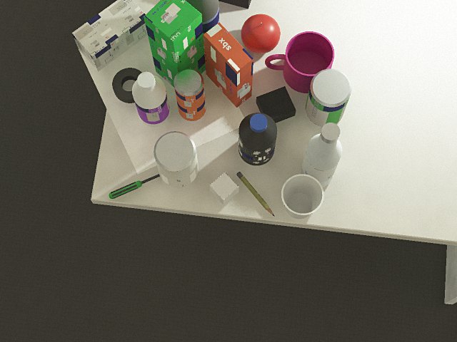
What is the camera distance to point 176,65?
144.2 cm

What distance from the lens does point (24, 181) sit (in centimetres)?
217.7

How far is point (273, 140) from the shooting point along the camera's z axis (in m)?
1.426

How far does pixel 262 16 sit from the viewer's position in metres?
1.539

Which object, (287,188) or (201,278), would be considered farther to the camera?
(201,278)

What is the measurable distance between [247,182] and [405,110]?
336mm

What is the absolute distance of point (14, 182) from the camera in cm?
217.6

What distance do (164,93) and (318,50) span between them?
12.79 inches

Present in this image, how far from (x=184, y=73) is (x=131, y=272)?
2.696ft

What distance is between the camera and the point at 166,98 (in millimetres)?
1474

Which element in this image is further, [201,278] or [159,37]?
[201,278]

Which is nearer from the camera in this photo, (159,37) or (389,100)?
(159,37)

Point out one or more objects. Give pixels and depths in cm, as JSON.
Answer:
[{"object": "box", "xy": [175, 38], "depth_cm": 134.5}, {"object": "bottle", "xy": [323, 154], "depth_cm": 135.0}]

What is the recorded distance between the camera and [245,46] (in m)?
1.556

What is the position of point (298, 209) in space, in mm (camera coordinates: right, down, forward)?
(128, 70, 1491)

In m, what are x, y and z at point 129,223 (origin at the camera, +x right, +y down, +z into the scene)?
(-0.261, 0.138, 2.142)

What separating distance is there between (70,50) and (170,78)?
2.761ft

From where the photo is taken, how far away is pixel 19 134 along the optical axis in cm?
221.6
